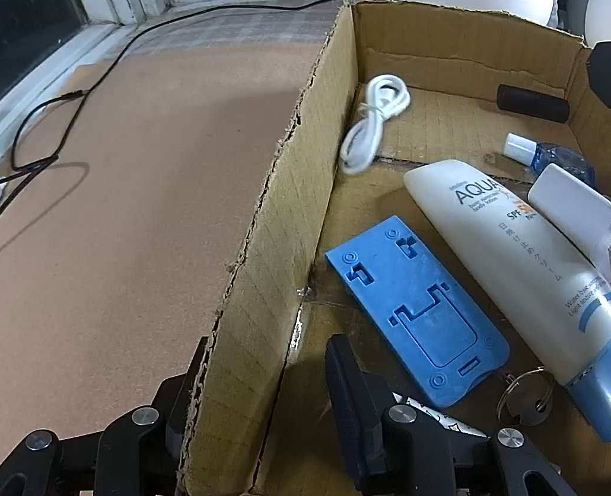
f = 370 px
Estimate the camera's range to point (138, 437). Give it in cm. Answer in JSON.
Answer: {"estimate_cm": 6.4}
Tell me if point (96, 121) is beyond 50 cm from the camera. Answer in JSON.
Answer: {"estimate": false}
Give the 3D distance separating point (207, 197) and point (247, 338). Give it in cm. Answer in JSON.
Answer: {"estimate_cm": 11.5}
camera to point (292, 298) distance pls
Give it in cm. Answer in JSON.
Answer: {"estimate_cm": 12.9}
